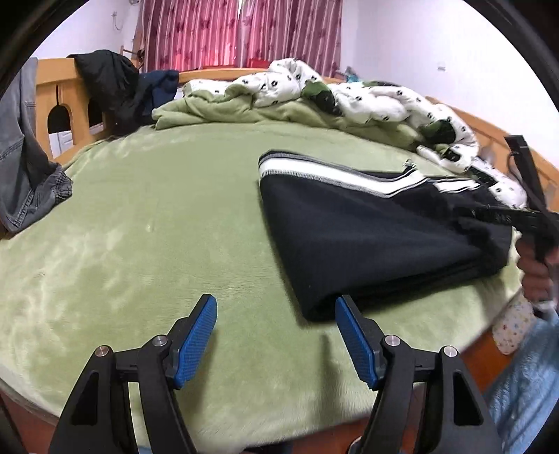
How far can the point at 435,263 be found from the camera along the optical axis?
5.62 inches

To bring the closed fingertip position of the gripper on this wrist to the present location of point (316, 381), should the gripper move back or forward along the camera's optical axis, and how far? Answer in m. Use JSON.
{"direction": "back", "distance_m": 0.021}

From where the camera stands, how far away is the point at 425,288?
0.172 metres

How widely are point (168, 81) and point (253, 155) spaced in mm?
833

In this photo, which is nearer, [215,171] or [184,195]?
[184,195]

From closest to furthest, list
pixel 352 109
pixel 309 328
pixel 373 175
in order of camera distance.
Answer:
pixel 309 328 → pixel 373 175 → pixel 352 109

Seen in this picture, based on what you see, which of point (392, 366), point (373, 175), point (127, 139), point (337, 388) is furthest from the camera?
point (127, 139)

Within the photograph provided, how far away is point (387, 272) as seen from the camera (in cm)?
13.4

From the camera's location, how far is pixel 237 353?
0.391ft

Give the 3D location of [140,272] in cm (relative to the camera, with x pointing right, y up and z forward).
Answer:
(-11.5, -2.6, 15.5)

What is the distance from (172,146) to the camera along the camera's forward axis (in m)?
0.466

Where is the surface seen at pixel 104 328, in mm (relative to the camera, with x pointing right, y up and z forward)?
(-125, -63, 109)

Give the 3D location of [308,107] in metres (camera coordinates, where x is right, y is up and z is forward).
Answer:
(0.128, 0.542, 0.738)

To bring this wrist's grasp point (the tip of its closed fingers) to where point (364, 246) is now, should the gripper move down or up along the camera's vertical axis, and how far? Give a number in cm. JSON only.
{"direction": "up", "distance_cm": 3.1}

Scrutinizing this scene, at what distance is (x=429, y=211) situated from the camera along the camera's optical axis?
23.5 cm

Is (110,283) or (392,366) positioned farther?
(110,283)

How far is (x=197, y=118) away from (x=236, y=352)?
0.843 meters

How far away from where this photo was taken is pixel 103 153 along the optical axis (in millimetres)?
450

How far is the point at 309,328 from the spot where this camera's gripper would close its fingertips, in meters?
0.035

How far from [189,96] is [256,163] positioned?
24.62 inches

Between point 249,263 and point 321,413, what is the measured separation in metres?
0.127

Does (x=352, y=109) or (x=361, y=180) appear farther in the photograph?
(x=352, y=109)

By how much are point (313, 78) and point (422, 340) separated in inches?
36.87

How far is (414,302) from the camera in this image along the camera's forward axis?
15.9 cm

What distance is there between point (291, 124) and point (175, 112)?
0.468 m

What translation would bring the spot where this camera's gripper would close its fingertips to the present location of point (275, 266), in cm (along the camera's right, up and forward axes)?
(0.0, 1.4, 4.9)

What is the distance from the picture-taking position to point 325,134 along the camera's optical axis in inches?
26.02
